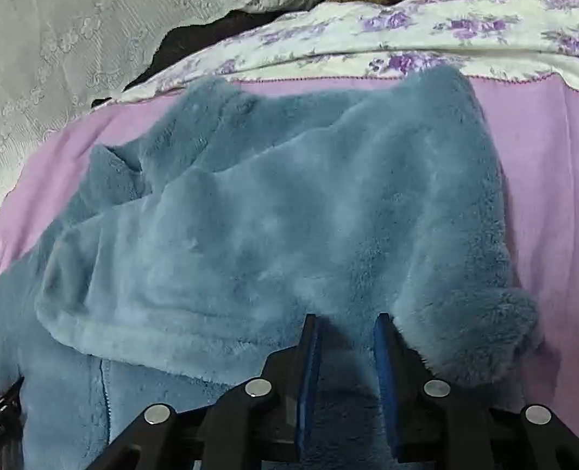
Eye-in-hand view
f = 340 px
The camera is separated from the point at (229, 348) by 13 cm.
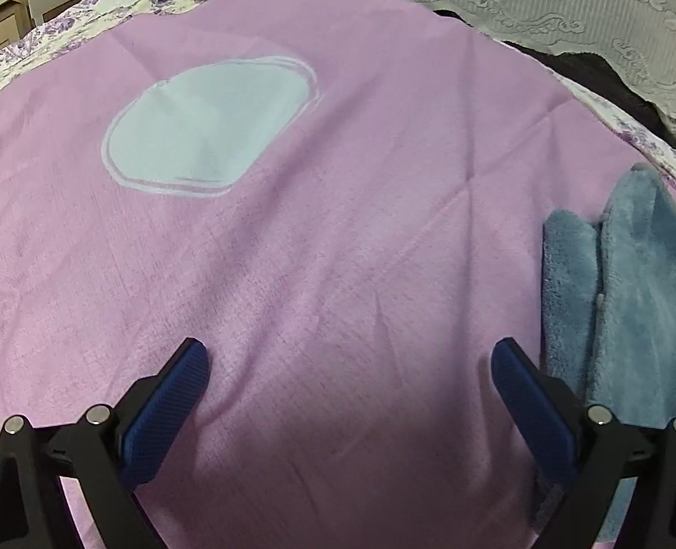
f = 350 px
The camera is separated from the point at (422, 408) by 12 cm.
